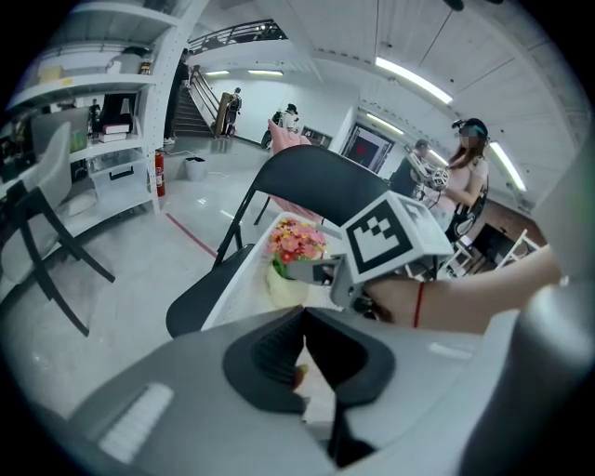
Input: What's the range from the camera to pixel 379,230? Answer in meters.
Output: ~0.111 meters
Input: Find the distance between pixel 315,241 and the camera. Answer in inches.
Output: ~10.4 inches
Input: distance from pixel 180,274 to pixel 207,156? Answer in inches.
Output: ~90.8 inches
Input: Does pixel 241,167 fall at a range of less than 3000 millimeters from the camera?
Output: Yes
